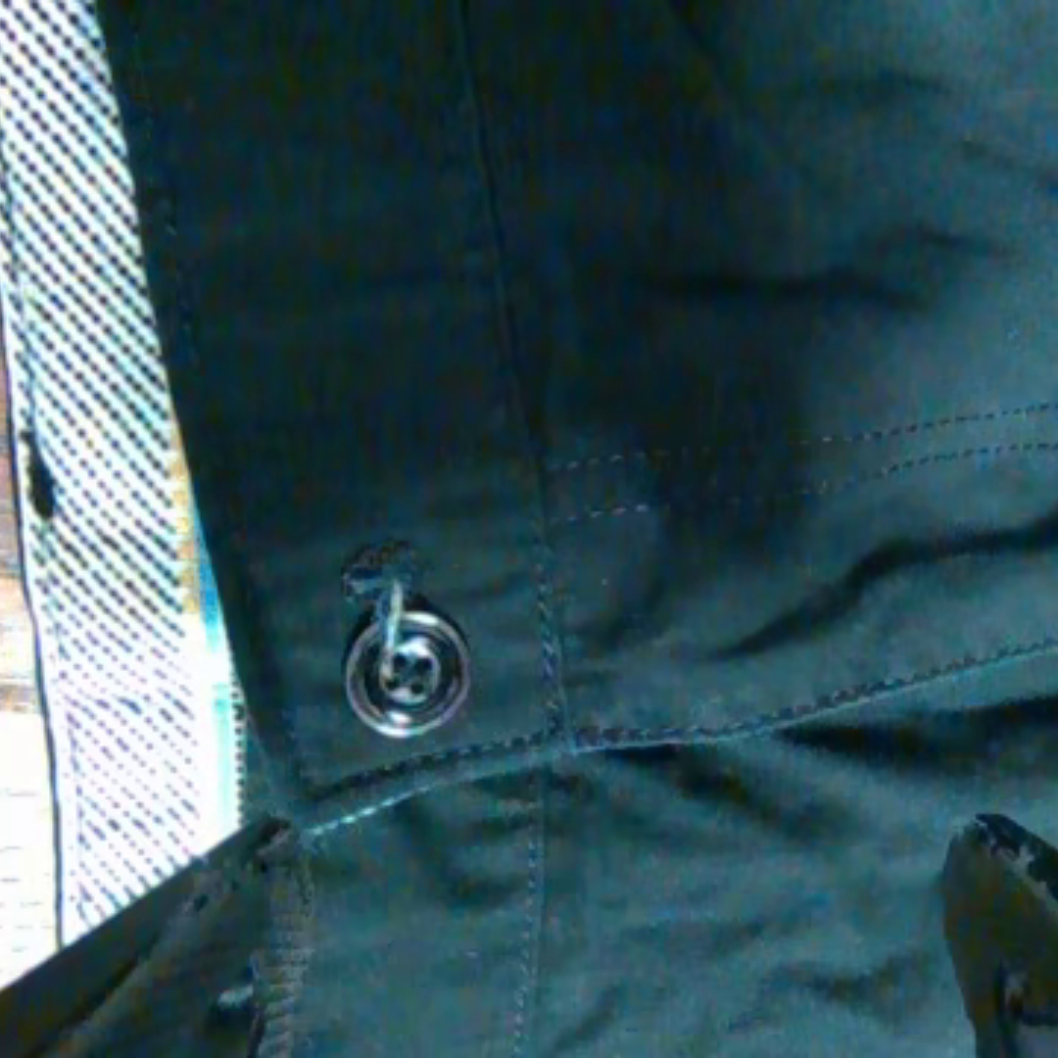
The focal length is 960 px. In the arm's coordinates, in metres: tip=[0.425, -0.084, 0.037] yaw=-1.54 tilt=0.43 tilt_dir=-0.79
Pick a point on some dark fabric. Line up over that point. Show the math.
Dark fabric: pixel (921, 362)
Where the gripper would land: (534, 726)
Gap right in the image: about 0.060 m
Gap up in the image: about 0.050 m
Image right, in the arm's axes = (cos(yaw), sin(yaw)) = (cos(-1.54), sin(-1.54)) = (0.031, -1.000)
Image up, in the arm's axes = (-sin(yaw), cos(yaw)) = (1.000, 0.031)
Move = gap right * image right + gap up * image up = 0.060 * (0.031, -1.000) + 0.050 * (1.000, 0.031) = (0.052, -0.058) m
New position = tip + move = (0.425, -0.084) + (0.052, -0.058) = (0.477, -0.142) m
Distance to move = sqrt(0.052^2 + (-0.058)^2) = 0.078 m
Already lined up (within 0.02 m)? 0.078 >= 0.02, so no
